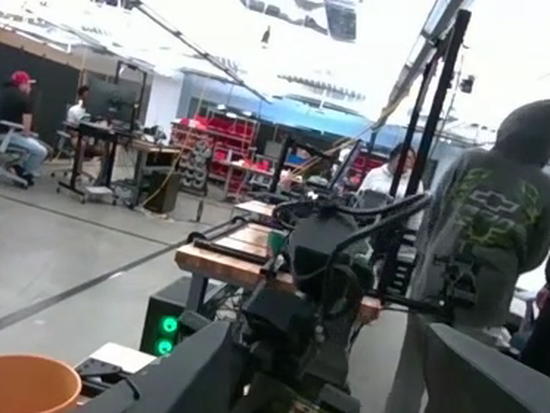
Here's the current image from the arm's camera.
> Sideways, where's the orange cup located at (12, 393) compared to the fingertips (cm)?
left by 21.0 cm
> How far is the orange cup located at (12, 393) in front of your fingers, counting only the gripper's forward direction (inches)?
7.4 in
